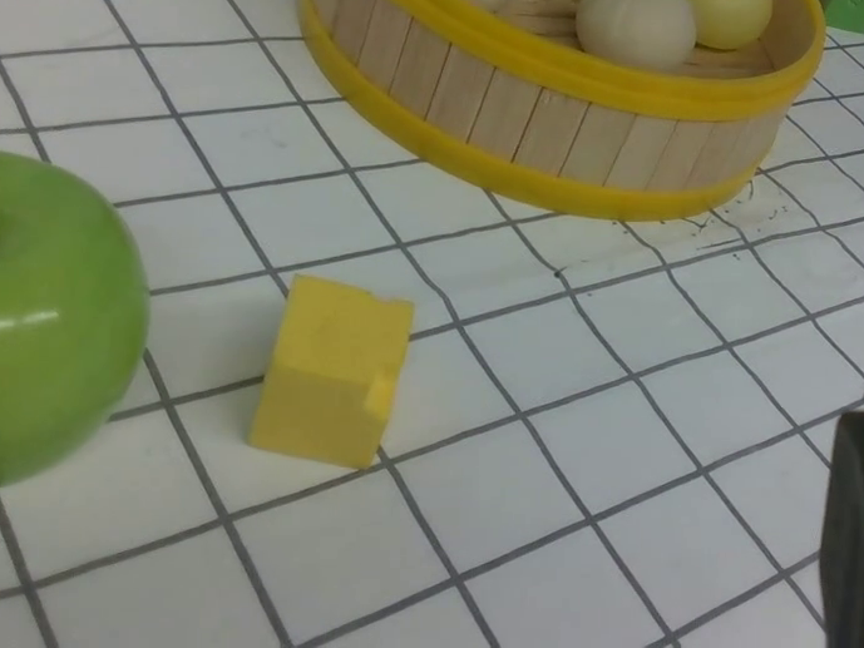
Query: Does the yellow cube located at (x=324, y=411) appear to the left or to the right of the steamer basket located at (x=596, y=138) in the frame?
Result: Left
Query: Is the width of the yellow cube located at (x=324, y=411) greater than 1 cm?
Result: Yep
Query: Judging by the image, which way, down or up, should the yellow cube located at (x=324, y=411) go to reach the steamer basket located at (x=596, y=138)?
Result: Up
